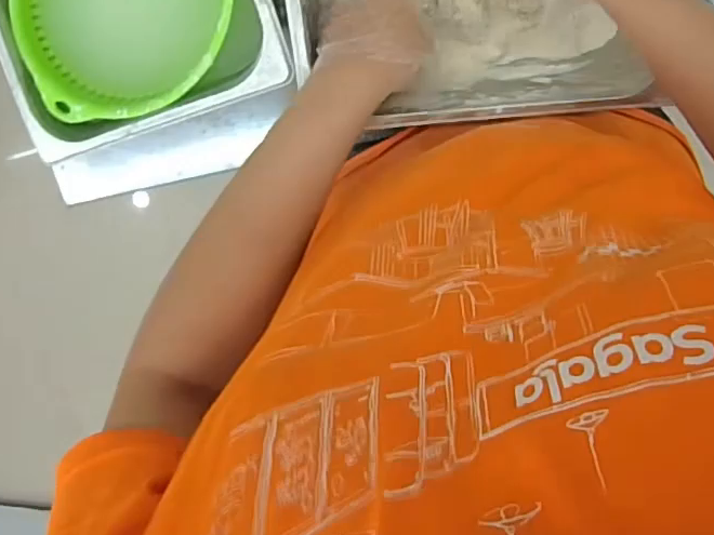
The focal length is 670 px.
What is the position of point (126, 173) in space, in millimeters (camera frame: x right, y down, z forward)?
(-265, -104, 726)

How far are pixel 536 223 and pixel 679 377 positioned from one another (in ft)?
0.469

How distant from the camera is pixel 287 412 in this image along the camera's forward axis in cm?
28.1

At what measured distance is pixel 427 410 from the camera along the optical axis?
25.6cm

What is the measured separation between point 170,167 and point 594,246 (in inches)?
21.43

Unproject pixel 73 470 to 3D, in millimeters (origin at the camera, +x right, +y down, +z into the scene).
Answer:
(-168, 127, 361)

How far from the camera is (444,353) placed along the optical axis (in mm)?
279

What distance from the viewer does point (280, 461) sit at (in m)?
0.259

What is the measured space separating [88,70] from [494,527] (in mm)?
568

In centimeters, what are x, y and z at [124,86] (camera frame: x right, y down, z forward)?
(-23.1, -17.5, 61.0)

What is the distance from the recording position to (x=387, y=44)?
0.472 meters

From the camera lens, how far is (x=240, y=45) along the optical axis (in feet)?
1.737

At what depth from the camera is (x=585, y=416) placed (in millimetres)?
212

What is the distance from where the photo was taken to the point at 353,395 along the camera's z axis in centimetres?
27.4

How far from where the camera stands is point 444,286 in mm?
314
